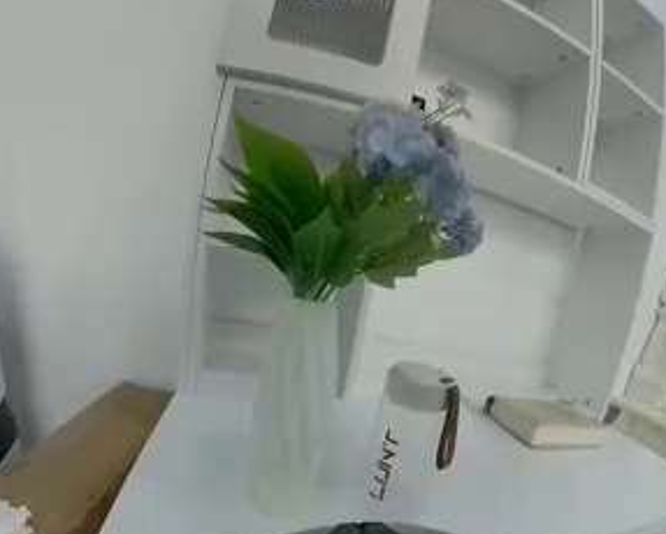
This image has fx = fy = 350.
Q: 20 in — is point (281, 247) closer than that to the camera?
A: Yes.
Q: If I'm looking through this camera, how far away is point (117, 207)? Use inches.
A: 27.6 in.
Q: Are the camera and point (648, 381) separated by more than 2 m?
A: No.
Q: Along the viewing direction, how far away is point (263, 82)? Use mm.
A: 527 mm.
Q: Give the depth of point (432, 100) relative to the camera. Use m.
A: 0.830 m.
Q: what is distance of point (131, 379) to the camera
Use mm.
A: 710 mm.
